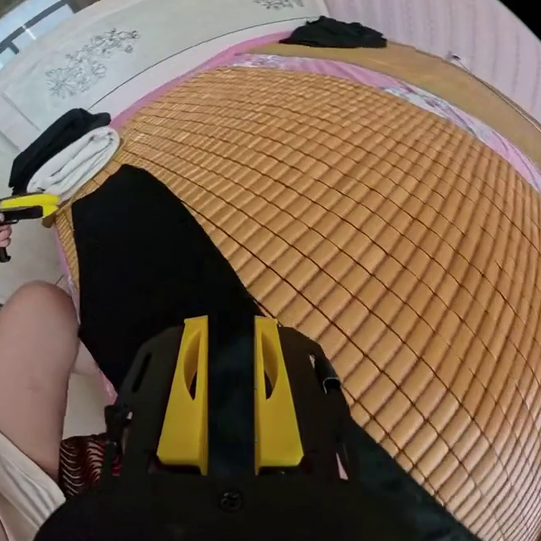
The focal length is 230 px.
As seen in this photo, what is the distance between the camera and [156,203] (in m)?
0.36

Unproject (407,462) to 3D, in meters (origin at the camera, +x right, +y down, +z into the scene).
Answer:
(0.156, 0.186, 0.165)

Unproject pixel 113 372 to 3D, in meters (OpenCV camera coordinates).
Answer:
(-0.210, 0.131, 0.242)

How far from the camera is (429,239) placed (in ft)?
0.92

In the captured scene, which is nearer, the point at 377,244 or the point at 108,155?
the point at 377,244

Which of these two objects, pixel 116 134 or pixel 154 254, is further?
pixel 116 134

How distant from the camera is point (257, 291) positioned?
0.27 metres

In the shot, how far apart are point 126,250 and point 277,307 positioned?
10.11 inches

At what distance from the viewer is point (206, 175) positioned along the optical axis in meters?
0.38

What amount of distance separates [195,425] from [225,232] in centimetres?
28.1

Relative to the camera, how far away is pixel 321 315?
0.25 metres

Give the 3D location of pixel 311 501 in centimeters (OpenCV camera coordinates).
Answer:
(1.2, 5.1, 3.5)

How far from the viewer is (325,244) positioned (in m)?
0.29

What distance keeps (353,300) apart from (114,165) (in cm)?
60.2

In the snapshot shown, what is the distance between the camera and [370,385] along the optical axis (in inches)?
8.28

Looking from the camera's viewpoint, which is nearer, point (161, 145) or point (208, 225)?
point (208, 225)

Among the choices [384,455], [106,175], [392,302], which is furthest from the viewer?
[106,175]

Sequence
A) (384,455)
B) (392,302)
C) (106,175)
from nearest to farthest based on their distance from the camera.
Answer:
(384,455)
(392,302)
(106,175)

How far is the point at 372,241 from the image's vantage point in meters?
0.29

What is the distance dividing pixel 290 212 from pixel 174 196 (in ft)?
0.65

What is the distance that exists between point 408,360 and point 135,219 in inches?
17.46

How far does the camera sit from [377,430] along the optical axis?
18.7 centimetres

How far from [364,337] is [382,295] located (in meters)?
0.06
